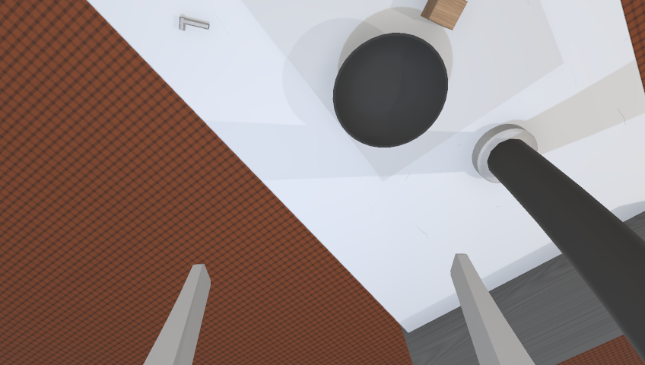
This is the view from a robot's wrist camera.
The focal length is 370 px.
Please estimate how far the bowl near <390, 90> lies from the cube near <444, 11>. Report lengths in centimeters.
11.3
Of the two, the cube near <444, 11> and the bowl near <390, 90>, which one is farther back?
bowl
Depth of the hex key near <192, 23> from the viewer in centimeters?
44.3
Distance from camera: which is greater, point <451, 310> or point <284, 50>?
point <451, 310>
distance from camera to point <543, 107> in centimeters?
53.9
